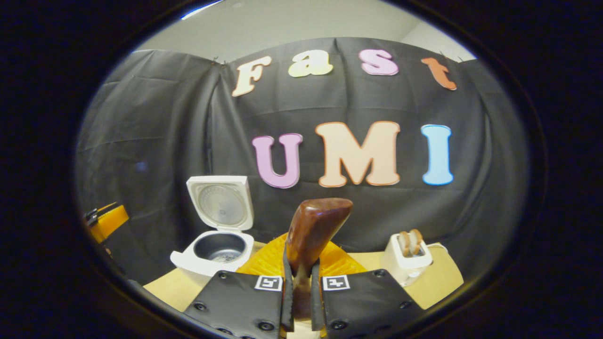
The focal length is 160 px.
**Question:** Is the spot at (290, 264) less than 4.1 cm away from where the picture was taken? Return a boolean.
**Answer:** false

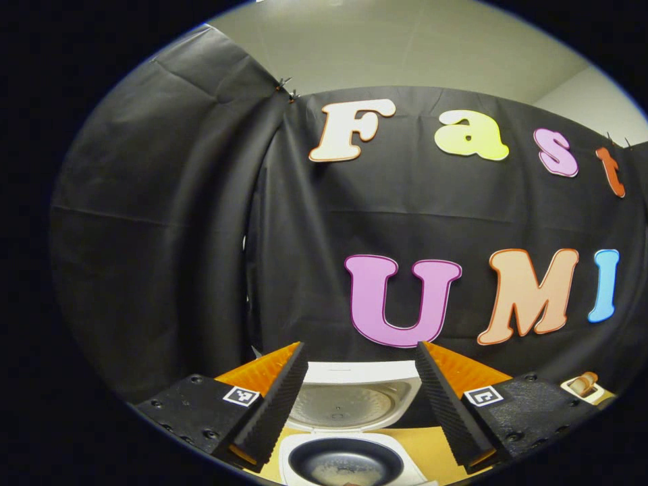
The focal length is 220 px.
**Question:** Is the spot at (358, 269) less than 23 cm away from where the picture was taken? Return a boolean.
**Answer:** false

